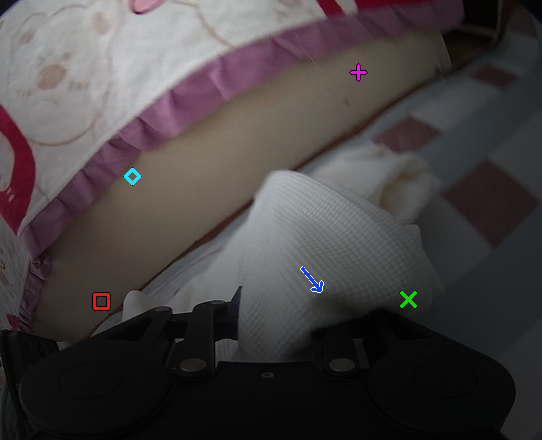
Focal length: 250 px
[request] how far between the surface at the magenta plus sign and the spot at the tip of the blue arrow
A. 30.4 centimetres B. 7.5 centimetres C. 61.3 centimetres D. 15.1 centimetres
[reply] A.
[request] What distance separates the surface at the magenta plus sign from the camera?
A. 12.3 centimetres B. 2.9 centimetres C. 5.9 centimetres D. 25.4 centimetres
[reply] D.
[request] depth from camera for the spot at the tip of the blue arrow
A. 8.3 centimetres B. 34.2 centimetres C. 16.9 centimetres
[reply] A.
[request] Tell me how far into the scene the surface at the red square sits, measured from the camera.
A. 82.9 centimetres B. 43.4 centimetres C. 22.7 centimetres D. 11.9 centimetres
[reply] B.
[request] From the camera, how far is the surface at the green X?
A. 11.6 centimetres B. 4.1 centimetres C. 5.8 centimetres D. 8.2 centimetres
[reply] D.
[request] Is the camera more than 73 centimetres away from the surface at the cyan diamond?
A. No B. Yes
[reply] A.
